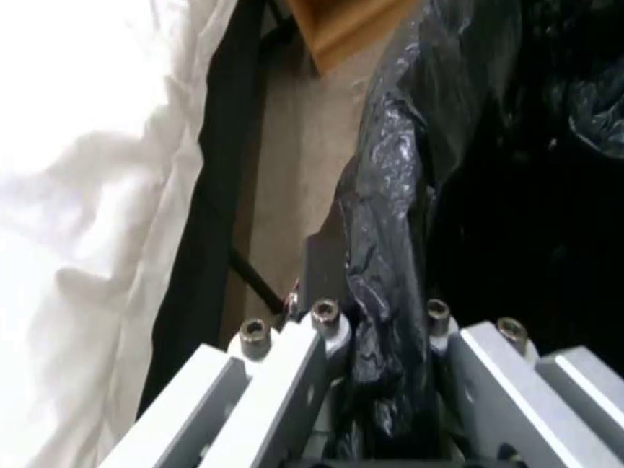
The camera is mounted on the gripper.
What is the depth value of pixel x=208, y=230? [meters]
About 0.56 m.
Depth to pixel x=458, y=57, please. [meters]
That's 0.12 m.
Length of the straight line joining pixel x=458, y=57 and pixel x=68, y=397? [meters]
0.29 m
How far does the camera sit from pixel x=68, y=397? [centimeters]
Maybe 25 cm.
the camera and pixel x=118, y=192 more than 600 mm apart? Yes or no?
No
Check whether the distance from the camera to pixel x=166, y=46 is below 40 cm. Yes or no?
No
